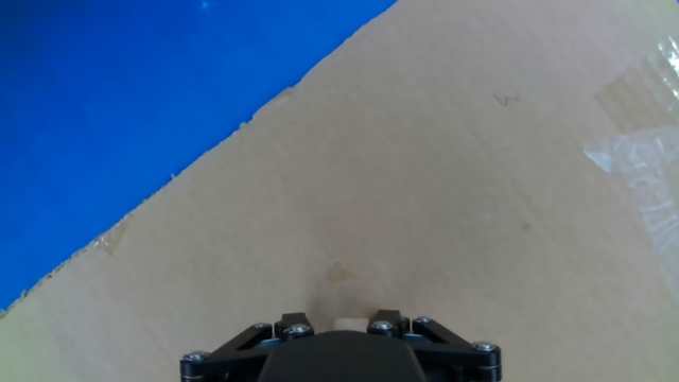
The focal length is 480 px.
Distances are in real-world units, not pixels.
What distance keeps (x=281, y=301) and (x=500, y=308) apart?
125 millimetres

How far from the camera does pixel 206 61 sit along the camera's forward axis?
11.22 inches

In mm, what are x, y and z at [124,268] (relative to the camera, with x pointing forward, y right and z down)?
(291, -132, 43)

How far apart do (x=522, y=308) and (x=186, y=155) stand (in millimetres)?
214

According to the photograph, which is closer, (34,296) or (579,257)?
(579,257)

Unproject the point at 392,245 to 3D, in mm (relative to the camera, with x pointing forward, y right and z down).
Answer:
(275, 28, 27)

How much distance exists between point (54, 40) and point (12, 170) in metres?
0.084

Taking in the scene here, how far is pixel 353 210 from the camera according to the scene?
0.276m

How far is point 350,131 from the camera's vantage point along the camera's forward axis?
276 mm

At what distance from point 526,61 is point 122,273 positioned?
0.871 feet

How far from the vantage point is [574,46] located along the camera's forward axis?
0.263m

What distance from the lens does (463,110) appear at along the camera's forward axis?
269 millimetres

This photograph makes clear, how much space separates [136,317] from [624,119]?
0.302 meters

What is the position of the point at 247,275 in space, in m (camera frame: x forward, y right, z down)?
(0.284, -0.057, 0.046)

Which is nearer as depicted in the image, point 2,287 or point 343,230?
point 343,230

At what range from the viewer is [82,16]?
0.291m

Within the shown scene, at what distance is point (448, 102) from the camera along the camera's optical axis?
27.0cm

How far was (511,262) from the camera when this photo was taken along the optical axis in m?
0.269

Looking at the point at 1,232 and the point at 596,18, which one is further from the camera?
the point at 1,232

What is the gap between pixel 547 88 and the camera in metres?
0.265

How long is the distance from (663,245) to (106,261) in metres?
0.320
